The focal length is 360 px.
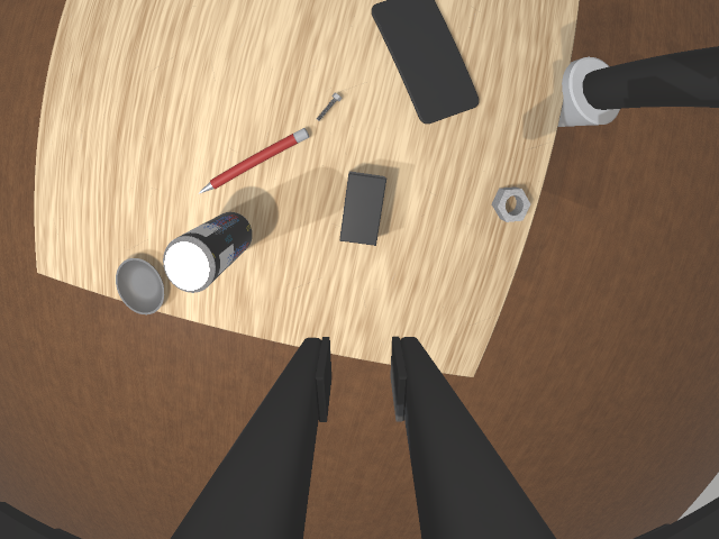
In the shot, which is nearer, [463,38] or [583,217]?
[463,38]

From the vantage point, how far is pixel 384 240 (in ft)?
1.40

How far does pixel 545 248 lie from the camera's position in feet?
4.12

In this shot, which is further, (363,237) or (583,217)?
(583,217)

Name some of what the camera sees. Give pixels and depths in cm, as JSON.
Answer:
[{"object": "phone", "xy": [426, 57], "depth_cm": 35.3}, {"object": "marker", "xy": [256, 160], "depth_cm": 38.3}, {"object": "block", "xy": [363, 208], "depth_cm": 37.6}, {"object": "bolt", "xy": [329, 106], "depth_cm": 37.2}, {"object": "nut", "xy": [519, 206], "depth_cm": 40.6}, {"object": "bowl", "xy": [139, 285], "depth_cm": 43.7}]

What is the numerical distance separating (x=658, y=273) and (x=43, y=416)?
11.594ft

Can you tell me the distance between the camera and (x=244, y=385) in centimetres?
142.3

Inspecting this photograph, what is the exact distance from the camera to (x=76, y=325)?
4.376 feet

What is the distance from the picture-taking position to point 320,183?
0.41 m

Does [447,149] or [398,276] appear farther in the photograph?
[398,276]

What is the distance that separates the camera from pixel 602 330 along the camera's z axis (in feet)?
4.53

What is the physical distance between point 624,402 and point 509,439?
0.72 metres

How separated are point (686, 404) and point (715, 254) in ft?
3.56

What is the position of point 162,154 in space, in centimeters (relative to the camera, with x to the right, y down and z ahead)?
(-24.4, -14.2, 38.8)

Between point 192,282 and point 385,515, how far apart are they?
202.5 centimetres

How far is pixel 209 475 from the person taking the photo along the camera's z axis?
5.325 ft

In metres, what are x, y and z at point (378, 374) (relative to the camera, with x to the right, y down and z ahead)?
(0.074, 0.420, 1.410)

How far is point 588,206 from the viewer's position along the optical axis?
3.946ft
